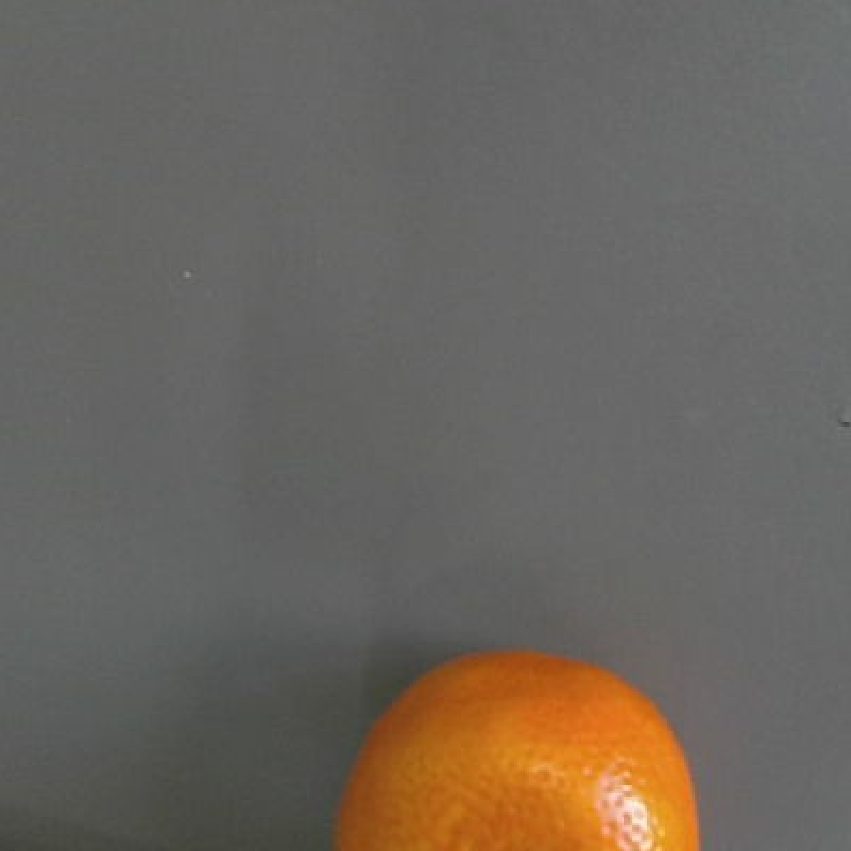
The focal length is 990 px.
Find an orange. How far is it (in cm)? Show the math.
Pixel: (519, 789)
Endpoints: (348, 785), (691, 785)
Size in the image = 691 - 348 = 343 px
Physical size ≈ 6.7 cm
Depth = focal length * physical size / size in the image = 990 * 6.7 / 343 = 19.3 cm
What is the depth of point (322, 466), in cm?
23.7
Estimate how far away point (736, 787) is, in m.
0.229
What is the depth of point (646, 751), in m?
0.192
